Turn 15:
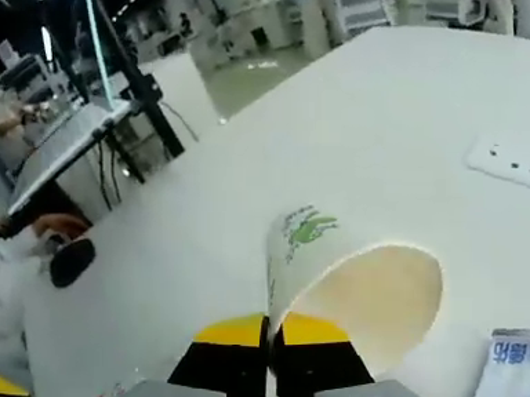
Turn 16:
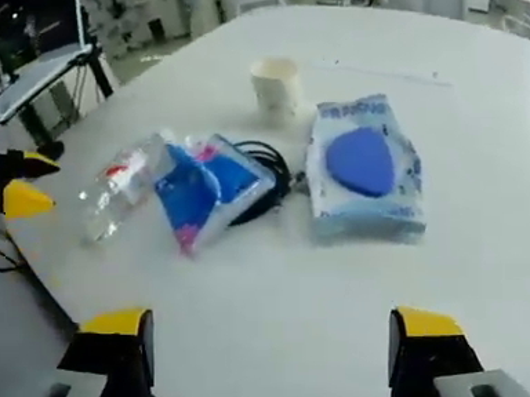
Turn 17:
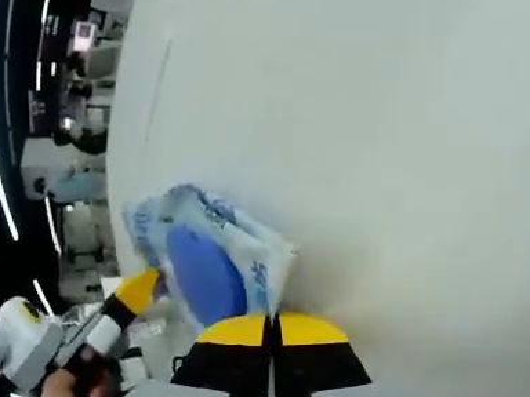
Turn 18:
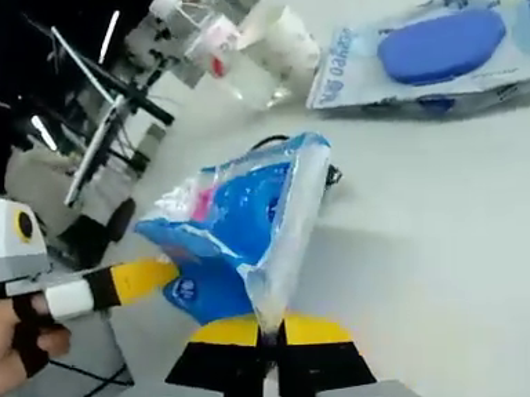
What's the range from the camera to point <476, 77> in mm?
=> 129
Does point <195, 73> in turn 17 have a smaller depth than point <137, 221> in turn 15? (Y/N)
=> Y
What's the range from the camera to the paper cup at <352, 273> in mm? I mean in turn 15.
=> 140
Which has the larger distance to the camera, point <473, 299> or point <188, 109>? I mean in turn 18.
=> point <188, 109>
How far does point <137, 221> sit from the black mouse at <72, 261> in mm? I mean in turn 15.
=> 130
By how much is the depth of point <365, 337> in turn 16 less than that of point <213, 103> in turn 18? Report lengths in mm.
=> 305
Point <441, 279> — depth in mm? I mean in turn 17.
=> 82
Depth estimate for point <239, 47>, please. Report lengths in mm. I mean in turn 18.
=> 260
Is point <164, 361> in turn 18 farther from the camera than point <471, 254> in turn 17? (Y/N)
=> Y
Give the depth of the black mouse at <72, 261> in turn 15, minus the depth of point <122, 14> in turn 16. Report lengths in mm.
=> -3492
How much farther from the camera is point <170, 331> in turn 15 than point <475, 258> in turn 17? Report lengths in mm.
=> 191
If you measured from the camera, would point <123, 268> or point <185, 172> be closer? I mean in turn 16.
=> point <123, 268>
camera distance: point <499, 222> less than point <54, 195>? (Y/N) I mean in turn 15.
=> Y
